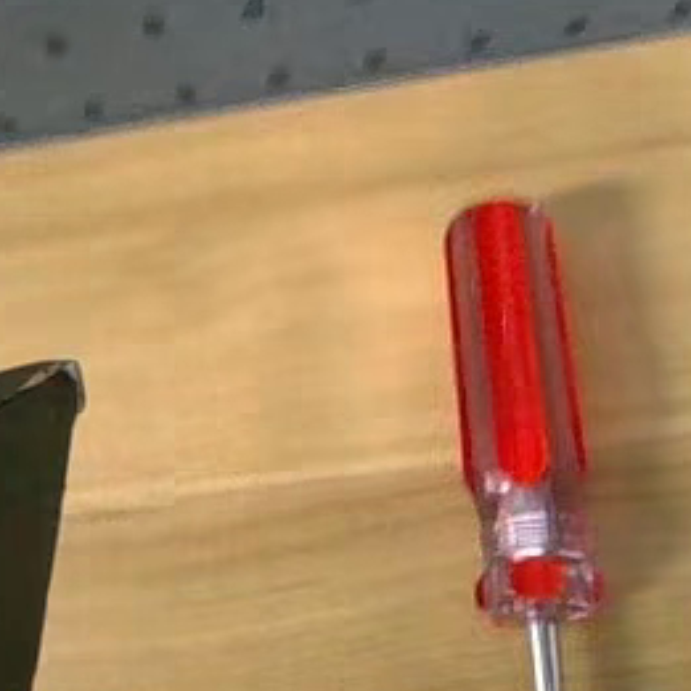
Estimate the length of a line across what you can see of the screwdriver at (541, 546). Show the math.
Physical size ≈ 1.9 cm
Edge pixels: (482, 553), (588, 541)
Size in the image = sqrt((588 - 482)^2 + (553 - 541)^2) = 107 px
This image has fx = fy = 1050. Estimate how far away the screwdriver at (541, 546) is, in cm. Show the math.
Depth = focal length * physical size / size in the image = 1050 * 1.9 / 107 = 18.6 cm
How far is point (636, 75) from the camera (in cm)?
24.1
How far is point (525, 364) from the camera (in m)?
0.203
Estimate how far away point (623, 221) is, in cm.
22.5
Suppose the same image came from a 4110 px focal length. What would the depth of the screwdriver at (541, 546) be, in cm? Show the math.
Depth = focal length * physical size / size in the image = 4110 * 1.9 / 107 = 73.0 cm
